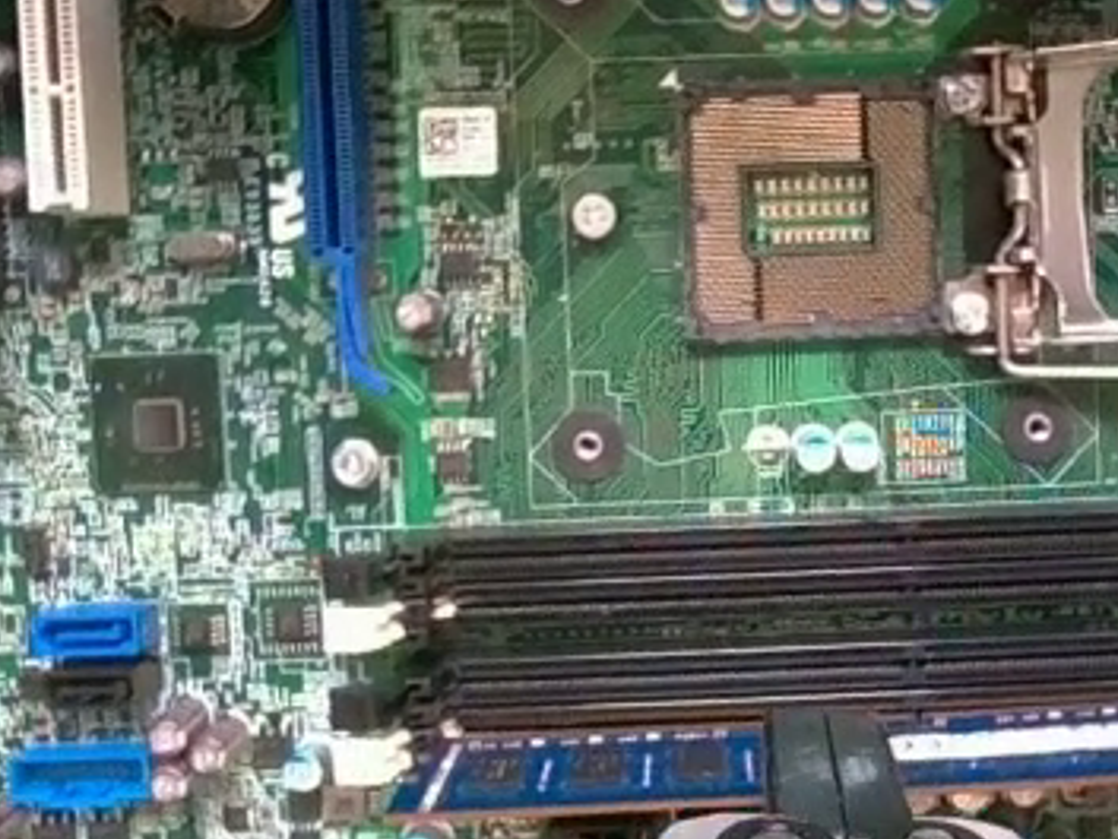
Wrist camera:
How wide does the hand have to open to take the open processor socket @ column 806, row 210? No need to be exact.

4 cm

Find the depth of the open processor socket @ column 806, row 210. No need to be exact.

21 cm

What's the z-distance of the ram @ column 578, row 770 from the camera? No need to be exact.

19 cm

